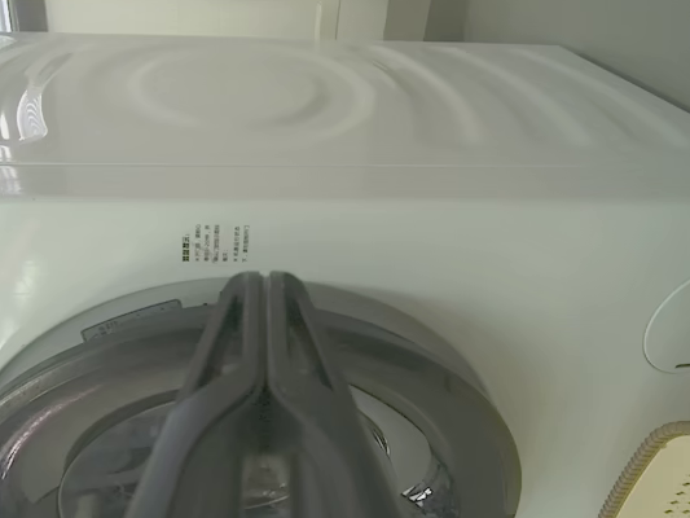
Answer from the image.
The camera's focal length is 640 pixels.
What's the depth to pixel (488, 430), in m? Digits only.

0.506

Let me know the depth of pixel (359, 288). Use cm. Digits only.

47.4

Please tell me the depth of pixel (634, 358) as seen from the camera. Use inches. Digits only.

22.2

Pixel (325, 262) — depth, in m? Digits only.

0.457

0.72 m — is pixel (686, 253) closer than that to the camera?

yes

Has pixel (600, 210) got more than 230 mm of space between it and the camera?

yes

